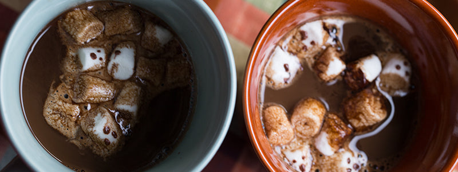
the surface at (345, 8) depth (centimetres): 16
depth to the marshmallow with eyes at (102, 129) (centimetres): 14
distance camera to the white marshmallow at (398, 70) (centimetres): 17
